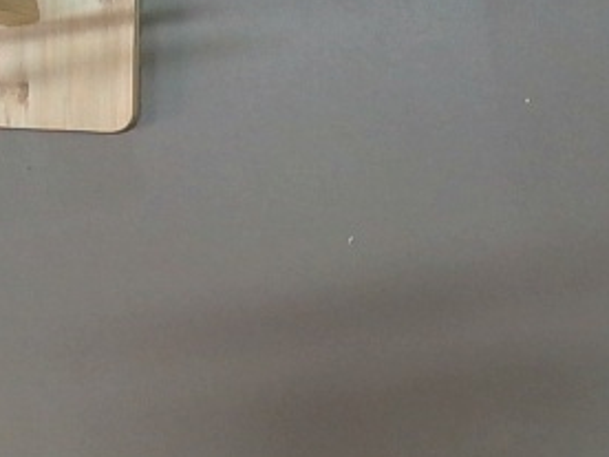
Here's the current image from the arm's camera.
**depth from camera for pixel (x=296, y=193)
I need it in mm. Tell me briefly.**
Pixel (x=296, y=193) sits about 567 mm away.

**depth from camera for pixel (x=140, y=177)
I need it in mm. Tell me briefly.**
Pixel (x=140, y=177) sits about 575 mm away.

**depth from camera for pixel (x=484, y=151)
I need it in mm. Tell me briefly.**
Pixel (x=484, y=151) sits about 551 mm away.

